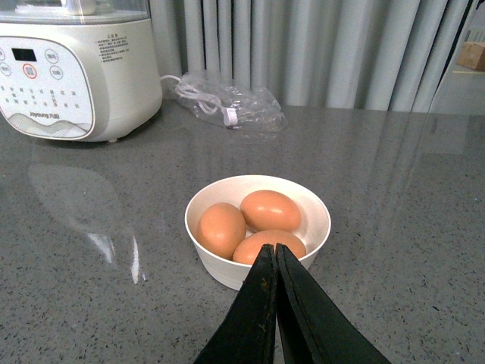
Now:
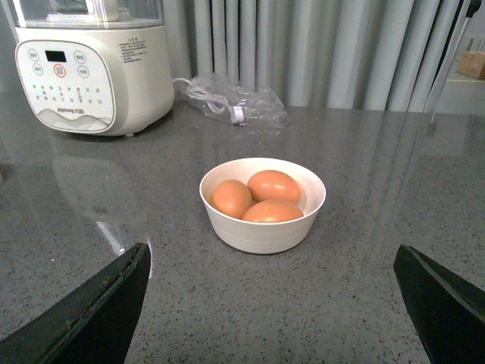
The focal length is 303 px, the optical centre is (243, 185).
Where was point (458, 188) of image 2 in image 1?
[472, 204]
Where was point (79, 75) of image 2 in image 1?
[52, 76]
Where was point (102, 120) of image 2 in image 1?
[80, 126]
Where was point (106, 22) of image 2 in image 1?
[81, 16]
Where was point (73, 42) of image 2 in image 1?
[43, 39]
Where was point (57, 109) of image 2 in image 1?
[29, 113]
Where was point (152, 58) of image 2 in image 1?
[136, 55]
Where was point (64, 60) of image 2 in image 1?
[33, 59]
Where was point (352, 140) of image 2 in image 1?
[355, 146]
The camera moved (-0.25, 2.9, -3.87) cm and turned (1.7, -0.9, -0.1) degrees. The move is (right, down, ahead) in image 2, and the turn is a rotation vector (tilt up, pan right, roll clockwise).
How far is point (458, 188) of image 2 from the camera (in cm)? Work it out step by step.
In image 1: (472, 204)
Lens distortion: small
Corrected for the turn = (472, 204) rotated by (-1.7, 0.9, 0.1) degrees = (480, 214)
Parallax in y = 214 − 188 = 26 px
Pixels from centre = 214 − 185 = 29 px
Depth = (focal length × move down − pixels from centre × move ahead) ÷ parallax = (303 × 2.9 − 29 × (-3.87)) ÷ 26 = (878.7 − (-112.23)) ÷ 26 = 990.93 ÷ 26 = 38.1 cm
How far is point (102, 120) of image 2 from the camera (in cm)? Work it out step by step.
In image 1: (80, 126)
Lens distortion: small
Corrected for the turn = (80, 126) rotated by (-1.7, 0.9, 0.1) degrees = (87, 135)
Parallax in x = 87 − 102 = -15 px
Pixels from centre = 87 − 243 = -156 px
Depth = (focal length × move right − pixels from centre × move ahead) ÷ parallax = (303 × (-0.25) − (-156) × (-3.87)) ÷ (-15) = (-75.75 − 603.72) ÷ (-15) = -679.47 ÷ (-15) = 45.3 cm
